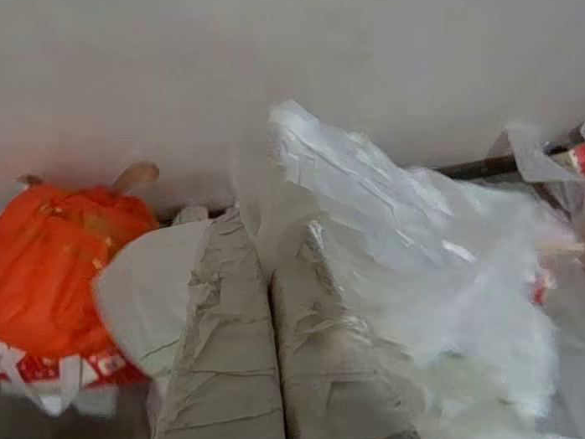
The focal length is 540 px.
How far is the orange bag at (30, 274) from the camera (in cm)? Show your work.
Physical span: about 17.8 cm
Opposite edges: (6, 342), (62, 190)
Span in the image = sqrt((62 - 6)^2 + (342 - 190)^2) = 162 px
Depth = focal length * physical span / span in the image = 540 * 17.8 / 162 = 59.3 cm
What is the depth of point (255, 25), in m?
0.49
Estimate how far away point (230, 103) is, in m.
0.60
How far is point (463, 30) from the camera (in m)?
0.55
